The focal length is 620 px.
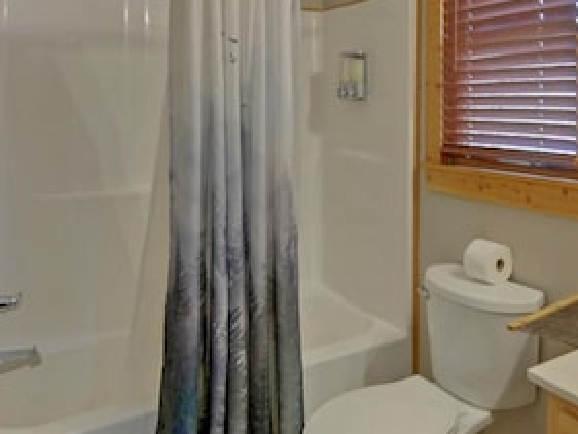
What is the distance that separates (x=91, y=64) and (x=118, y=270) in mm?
808

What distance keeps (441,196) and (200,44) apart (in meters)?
0.99

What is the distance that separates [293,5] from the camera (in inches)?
73.4

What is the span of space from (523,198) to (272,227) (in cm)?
76

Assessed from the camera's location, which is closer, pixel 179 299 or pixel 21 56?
pixel 179 299

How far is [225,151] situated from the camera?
5.78 feet

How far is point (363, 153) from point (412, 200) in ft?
1.21

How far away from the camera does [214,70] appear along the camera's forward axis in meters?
1.75

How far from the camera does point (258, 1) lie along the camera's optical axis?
1815 mm

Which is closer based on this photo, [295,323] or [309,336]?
[295,323]

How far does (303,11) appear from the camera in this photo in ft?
9.26

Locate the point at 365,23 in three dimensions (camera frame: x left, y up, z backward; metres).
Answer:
(-0.31, 0.78, -2.50)

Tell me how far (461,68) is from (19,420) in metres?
1.95

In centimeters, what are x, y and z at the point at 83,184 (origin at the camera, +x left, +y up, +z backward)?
(78, 13, -252)

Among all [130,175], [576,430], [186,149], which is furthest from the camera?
[130,175]

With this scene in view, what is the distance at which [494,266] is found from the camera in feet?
5.97

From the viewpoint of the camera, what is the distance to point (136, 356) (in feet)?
8.51

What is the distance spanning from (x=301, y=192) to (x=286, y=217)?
103 cm

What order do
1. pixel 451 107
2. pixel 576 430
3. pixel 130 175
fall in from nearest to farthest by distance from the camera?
1. pixel 576 430
2. pixel 451 107
3. pixel 130 175

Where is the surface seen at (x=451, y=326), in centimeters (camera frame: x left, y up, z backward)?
(-50, -33, -185)

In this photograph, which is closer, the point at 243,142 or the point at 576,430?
the point at 576,430

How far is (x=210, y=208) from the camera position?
1765 mm

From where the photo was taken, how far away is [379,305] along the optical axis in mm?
2502
